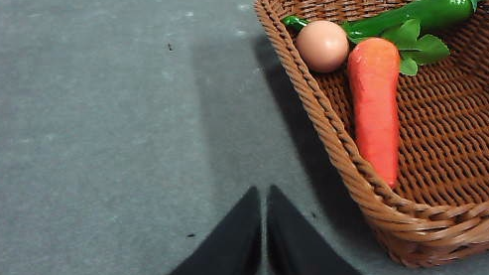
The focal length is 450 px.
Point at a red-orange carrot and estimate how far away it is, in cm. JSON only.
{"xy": [374, 59], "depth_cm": 32.8}
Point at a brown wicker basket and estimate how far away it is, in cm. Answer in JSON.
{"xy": [485, 184], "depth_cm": 27.7}
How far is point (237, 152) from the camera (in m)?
0.328
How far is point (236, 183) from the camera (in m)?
0.302
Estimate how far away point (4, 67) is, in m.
0.449
